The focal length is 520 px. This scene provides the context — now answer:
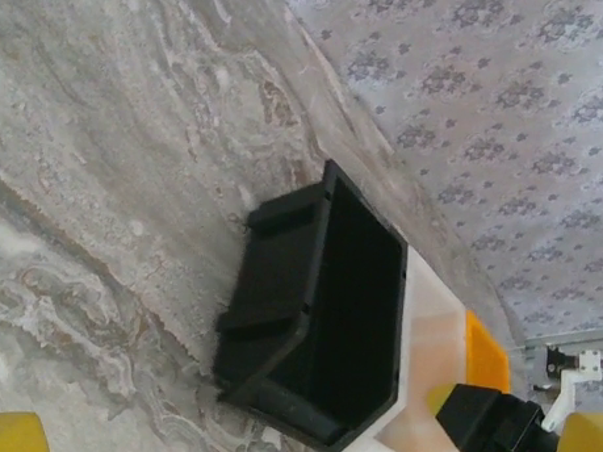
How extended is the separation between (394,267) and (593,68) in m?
0.329

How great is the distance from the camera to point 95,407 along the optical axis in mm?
274

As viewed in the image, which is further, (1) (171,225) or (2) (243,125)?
(2) (243,125)

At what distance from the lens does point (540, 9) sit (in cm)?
51.4

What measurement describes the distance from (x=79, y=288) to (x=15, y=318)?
0.039 metres

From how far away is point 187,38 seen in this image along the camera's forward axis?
0.415 m

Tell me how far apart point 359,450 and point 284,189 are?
0.738 feet

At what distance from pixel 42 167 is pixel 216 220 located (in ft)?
0.429

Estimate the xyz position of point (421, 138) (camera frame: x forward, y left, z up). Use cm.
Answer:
(66.3, -15.2, 11.1)

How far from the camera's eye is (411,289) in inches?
17.25

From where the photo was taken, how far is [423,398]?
44.1 centimetres

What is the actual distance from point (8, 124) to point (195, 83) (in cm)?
16.0

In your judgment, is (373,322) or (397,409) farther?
(373,322)

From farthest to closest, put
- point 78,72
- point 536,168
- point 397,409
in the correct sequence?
point 536,168 → point 397,409 → point 78,72

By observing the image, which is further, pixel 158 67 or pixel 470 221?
pixel 470 221

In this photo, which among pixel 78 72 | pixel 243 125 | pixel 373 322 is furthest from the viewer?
pixel 243 125

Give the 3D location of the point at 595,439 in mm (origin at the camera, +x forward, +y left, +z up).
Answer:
(82, -48, -35)

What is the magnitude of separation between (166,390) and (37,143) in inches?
6.43

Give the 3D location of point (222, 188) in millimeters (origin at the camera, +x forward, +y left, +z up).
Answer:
(401, 61, 29)

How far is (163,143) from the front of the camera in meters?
0.365

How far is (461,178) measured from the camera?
699 millimetres

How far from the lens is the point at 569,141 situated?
0.621 m

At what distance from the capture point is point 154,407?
0.992 feet
